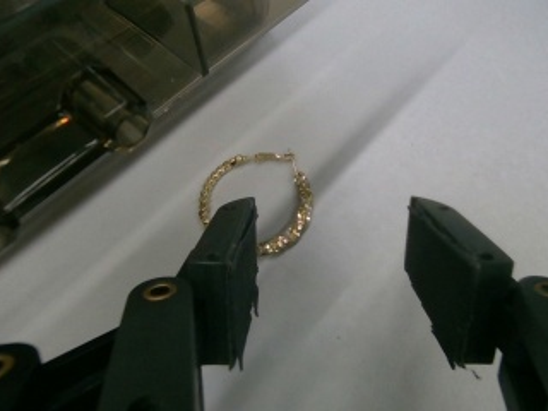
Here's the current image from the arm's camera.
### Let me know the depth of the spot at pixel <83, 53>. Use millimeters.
128 mm

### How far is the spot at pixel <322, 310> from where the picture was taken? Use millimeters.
127 mm

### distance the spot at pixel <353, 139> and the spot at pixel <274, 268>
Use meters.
0.065 m

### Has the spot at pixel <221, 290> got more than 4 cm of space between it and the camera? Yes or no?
Yes

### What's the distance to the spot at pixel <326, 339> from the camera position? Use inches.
4.8 in

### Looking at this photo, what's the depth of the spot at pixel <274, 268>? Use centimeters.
13.5 cm

